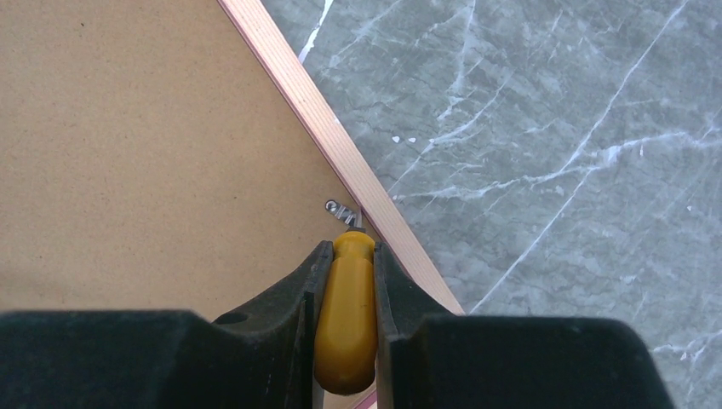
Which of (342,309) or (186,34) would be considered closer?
(342,309)

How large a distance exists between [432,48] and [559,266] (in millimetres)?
182

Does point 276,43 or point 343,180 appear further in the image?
point 343,180

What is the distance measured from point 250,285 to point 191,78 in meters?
0.109

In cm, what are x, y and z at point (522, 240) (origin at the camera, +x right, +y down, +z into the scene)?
(11.0, 2.7, 26.1)

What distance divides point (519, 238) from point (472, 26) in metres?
0.145

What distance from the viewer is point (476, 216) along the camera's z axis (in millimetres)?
248

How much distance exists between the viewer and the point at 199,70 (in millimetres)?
180

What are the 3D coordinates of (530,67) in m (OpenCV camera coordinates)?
(0.110, -0.092, 0.249)

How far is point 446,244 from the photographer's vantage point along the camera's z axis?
0.797 feet

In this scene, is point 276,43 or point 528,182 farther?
point 528,182

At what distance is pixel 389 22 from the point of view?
217mm

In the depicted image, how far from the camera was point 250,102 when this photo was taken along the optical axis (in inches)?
7.46

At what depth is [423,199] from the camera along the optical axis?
0.770 feet

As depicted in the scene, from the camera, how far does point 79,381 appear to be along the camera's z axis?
0.029m

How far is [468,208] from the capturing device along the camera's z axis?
0.245 m

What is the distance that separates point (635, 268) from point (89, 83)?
385 mm

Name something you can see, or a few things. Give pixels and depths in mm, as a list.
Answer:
- backing board (146, 145): 176 mm
- yellow tool handle (345, 316): 97 mm
- small metal clip (340, 210): 209 mm
